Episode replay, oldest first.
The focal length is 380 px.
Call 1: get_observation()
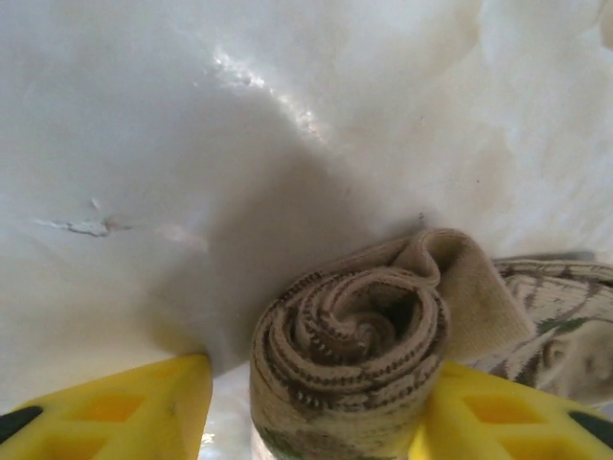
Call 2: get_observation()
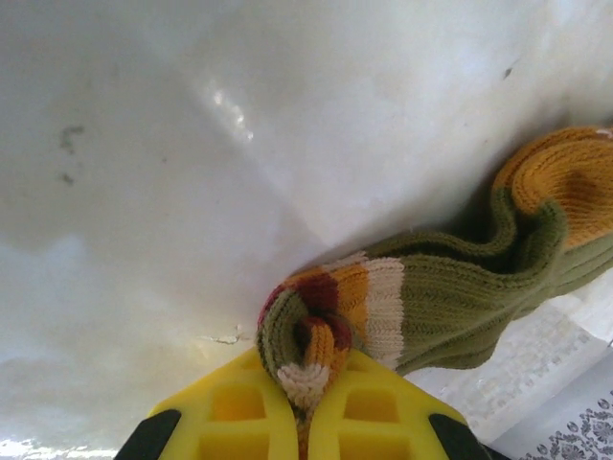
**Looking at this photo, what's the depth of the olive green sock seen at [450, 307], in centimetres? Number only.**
9.2

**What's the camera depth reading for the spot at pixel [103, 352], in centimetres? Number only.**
7.3

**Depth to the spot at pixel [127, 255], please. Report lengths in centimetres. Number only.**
6.2

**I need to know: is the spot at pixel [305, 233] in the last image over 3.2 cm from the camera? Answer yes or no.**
Yes.

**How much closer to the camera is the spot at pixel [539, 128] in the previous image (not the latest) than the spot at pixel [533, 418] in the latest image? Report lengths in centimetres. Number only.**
52.8

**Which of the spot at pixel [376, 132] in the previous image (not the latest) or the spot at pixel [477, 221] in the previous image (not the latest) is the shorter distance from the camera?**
spot at pixel [376, 132] in the previous image (not the latest)

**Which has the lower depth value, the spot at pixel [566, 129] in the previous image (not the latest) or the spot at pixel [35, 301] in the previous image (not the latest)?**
spot at pixel [35, 301] in the previous image (not the latest)

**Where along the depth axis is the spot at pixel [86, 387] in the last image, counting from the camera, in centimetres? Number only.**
7.7

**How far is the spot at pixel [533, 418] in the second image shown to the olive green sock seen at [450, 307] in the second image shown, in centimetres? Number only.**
70.0

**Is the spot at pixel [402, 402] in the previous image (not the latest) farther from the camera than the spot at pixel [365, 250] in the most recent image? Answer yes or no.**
No.

